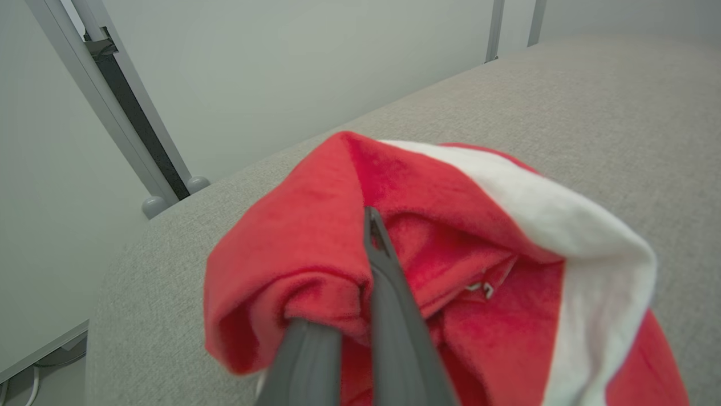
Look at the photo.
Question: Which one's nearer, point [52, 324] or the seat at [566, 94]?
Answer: the seat at [566, 94]

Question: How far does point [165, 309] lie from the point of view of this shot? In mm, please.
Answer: about 186 mm

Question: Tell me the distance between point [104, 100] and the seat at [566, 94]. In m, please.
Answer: about 0.628 m

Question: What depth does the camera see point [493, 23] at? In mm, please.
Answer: about 881 mm

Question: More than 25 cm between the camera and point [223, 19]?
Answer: yes

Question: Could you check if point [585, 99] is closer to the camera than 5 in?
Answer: no

